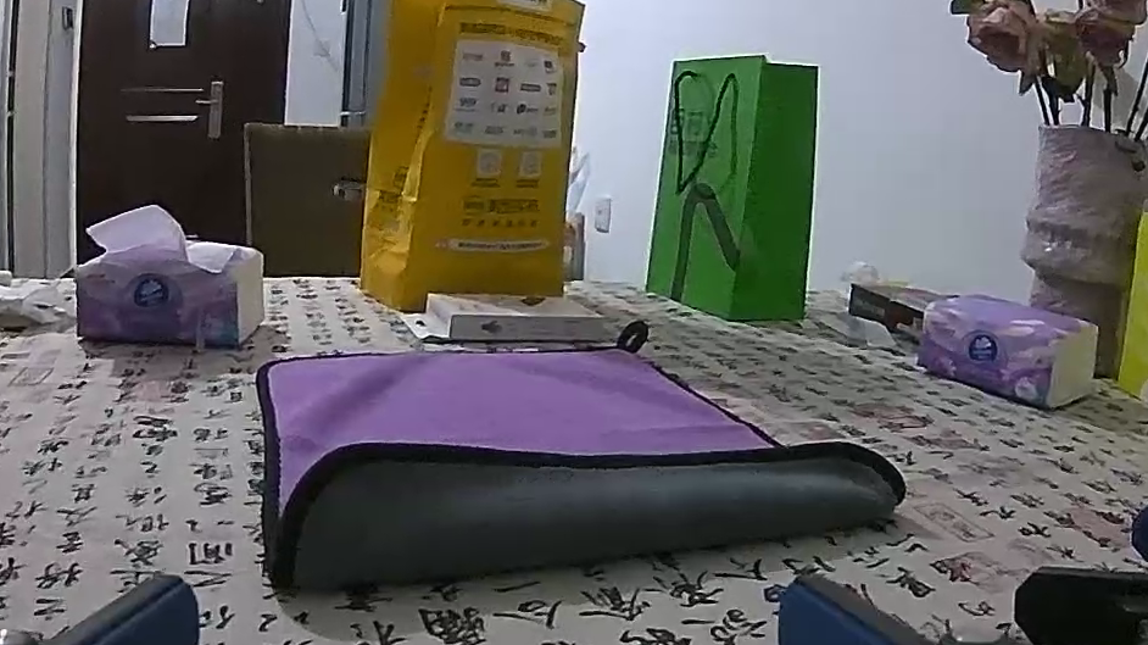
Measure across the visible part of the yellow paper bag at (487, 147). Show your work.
Actual size ≈ 18.7 cm
Endpoints: (373, 139), (568, 154)
Size in pixels = √((568 − 373)² + (154 − 139)²) = 196 px
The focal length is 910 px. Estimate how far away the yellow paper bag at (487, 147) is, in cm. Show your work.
Distance = focal length × actual size / size in pixels = 910 × 18.7 / 196 = 86.8 cm
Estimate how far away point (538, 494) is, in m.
0.35
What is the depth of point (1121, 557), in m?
0.36
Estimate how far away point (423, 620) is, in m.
0.31
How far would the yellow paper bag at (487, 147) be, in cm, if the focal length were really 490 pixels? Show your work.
Distance = focal length × actual size / size in pixels = 490 × 18.7 / 196 = 46.8 cm
